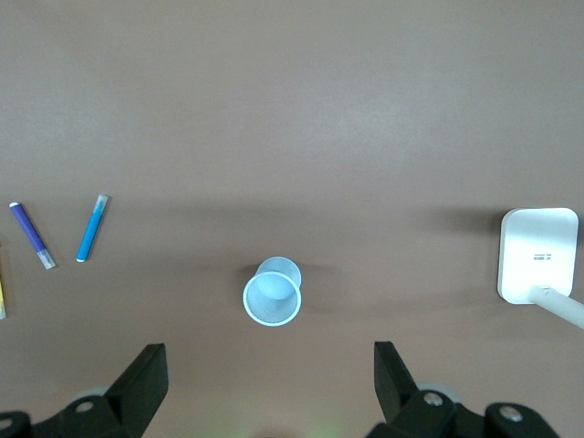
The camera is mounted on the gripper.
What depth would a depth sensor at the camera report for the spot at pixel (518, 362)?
64.8 centimeters
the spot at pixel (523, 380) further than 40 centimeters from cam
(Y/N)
Y
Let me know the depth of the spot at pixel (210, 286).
64.8 centimeters
